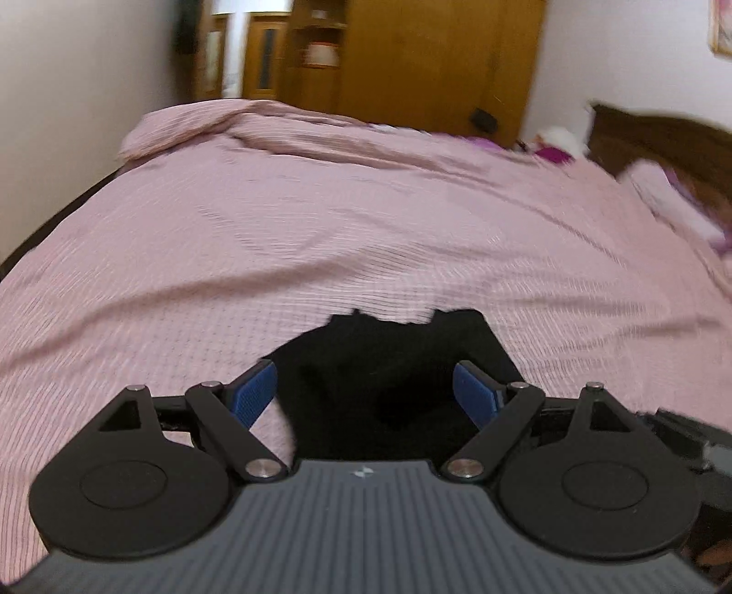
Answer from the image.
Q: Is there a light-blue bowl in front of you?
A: No, there is no light-blue bowl in view.
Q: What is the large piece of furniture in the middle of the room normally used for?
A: Sleeping or resting
Q: Say the depth of the pink checked bedspread @ [320, 238]. Use cm. Answer in JSON.
A: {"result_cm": 45.8}
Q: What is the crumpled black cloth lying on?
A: A pink bedspread
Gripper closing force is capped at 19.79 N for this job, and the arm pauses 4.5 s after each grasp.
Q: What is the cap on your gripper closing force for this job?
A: 19.79 N
Q: Range to the small black garment @ [388, 361] in cm? Answer in JSON.
A: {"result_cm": 29.8}
